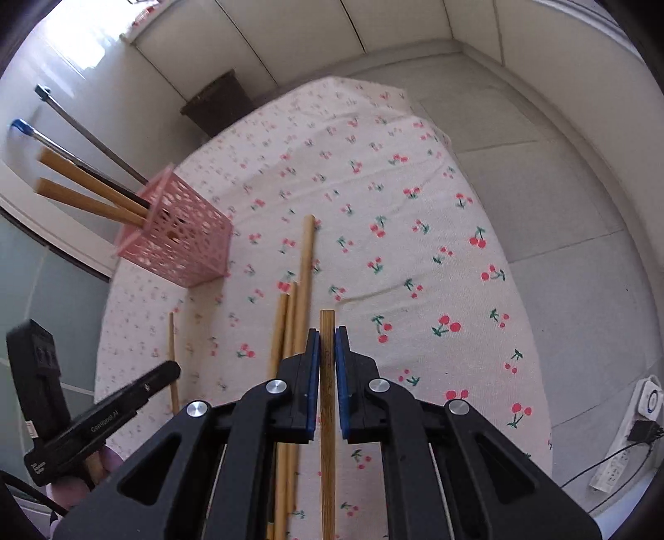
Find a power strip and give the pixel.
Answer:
(623, 457)

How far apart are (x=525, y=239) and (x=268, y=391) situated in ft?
1.618

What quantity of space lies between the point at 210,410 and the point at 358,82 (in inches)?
17.86

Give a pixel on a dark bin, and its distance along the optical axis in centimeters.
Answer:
[220, 104], 69.6 centimeters

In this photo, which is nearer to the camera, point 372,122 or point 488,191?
point 372,122

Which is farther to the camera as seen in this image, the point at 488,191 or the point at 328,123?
the point at 488,191

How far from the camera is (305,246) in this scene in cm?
20.6

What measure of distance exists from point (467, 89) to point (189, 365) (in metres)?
0.983

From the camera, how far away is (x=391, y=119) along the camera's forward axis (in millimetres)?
244

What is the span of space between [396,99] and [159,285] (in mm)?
440

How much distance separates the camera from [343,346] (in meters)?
0.101

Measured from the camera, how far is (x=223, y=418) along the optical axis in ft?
0.223

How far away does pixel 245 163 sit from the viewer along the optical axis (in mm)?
306

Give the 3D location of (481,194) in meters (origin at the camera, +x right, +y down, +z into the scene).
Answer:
(0.315, -0.165, 0.438)

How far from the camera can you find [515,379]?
0.362 ft

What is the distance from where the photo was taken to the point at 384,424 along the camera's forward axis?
6.5 cm

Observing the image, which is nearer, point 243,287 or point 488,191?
point 243,287

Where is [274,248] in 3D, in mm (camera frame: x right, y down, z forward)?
(-48, -24, 227)

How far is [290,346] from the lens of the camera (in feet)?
0.582
